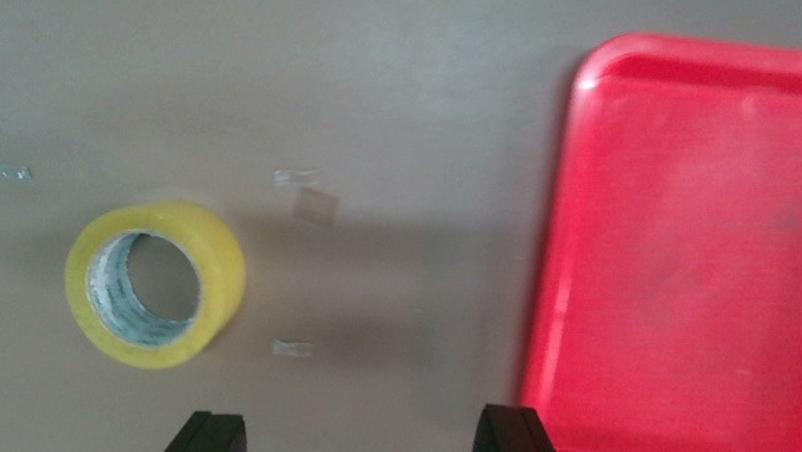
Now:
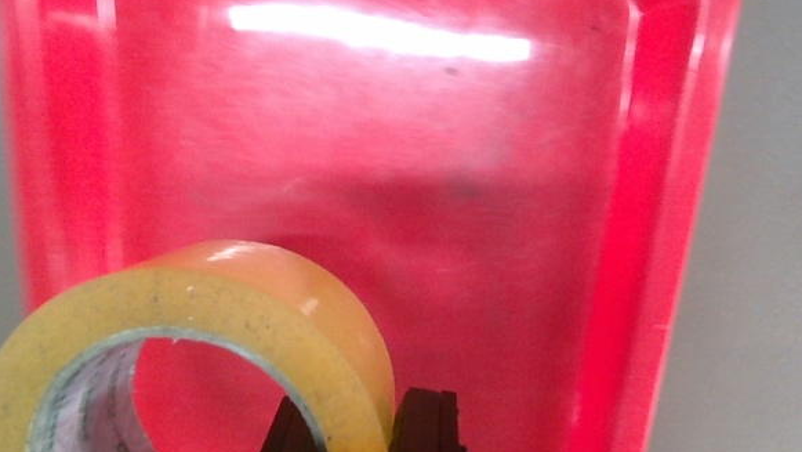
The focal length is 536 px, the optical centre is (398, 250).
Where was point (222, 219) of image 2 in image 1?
[643, 230]
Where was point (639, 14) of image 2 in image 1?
out of view
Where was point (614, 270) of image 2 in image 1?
out of view
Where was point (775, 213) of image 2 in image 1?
out of view
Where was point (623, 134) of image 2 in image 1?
out of view
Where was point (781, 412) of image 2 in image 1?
out of view
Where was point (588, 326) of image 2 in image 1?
out of view
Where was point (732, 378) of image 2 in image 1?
out of view
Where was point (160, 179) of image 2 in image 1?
[611, 205]
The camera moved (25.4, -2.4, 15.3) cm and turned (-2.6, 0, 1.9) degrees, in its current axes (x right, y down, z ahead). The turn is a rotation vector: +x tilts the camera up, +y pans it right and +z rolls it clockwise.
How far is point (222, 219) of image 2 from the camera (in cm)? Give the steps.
Same point in image 1: (643, 230)
Lens distortion: small
With the camera's turn undone = (643, 230) rotated by (2.6, 0, -1.9) degrees = (643, 197)
Disparity in x = 643 - 222 = 421 px
Pixels from centre = 643 - 398 = 245 px
Depth = (focal length * move right - pixels from centre * move ahead) / disparity = (536 * 25.4 - 245 * 15.3) / 421 = (13614.4 - 3748.5) / 421 = 9865.9 / 421 = 23.4 cm
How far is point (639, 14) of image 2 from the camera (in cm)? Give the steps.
Same point in image 1: out of view, so can't triangulate
Estimated depth ~ 20.8 cm
